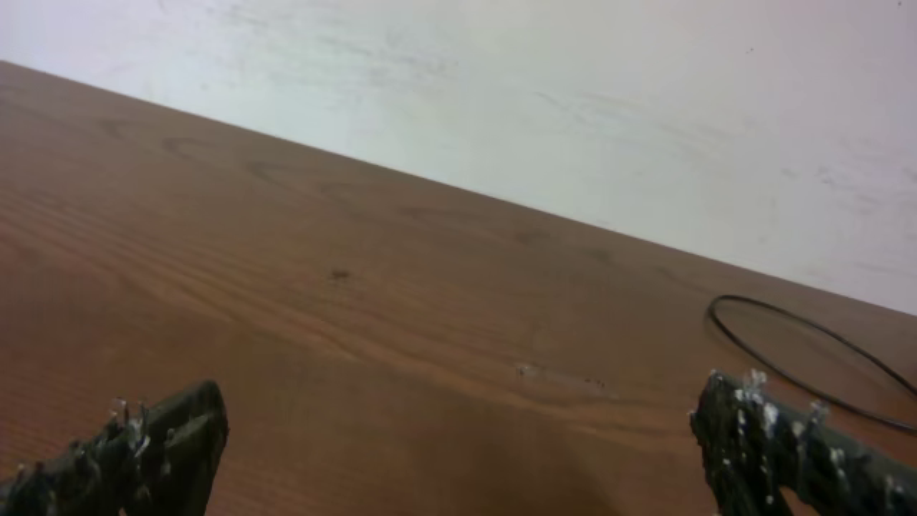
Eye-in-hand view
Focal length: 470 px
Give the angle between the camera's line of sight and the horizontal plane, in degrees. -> 31°
